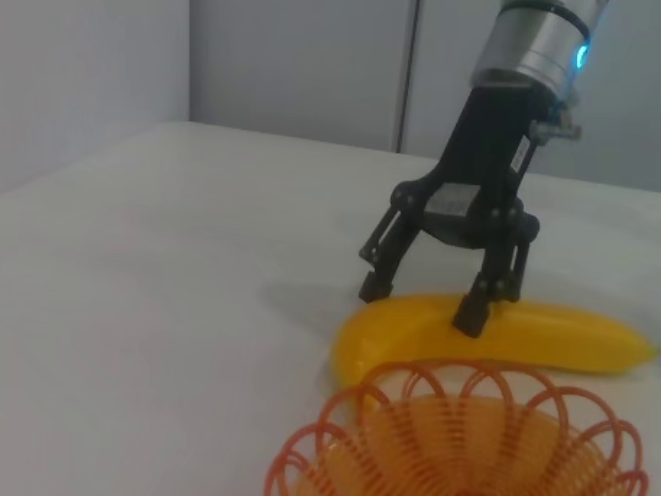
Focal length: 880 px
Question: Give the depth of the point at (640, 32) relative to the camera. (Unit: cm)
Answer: It's about 81.3 cm away.

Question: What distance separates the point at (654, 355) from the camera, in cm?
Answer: Looks like 51.1 cm.

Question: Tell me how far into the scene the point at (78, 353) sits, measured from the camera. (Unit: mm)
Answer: About 473 mm.

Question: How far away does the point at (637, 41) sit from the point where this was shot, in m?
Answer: About 0.816 m from the camera.

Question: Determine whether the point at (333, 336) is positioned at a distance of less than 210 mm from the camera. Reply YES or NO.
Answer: NO

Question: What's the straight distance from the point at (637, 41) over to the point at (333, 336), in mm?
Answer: My estimate is 475 mm.

